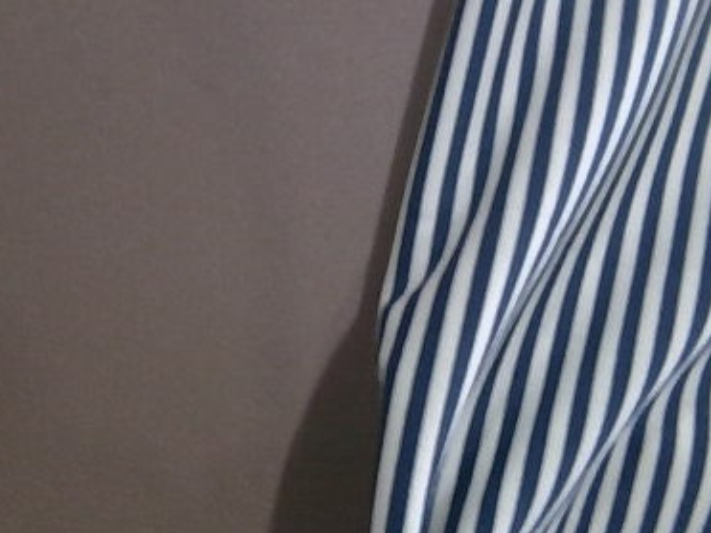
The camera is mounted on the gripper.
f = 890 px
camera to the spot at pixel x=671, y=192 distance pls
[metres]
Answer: 0.214
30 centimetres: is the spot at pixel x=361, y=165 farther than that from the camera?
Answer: no
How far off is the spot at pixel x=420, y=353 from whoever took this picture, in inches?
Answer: 7.2
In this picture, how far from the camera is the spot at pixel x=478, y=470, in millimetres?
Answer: 189
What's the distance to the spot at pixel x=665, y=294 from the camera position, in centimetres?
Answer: 20.8
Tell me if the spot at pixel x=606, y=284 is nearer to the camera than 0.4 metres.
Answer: yes
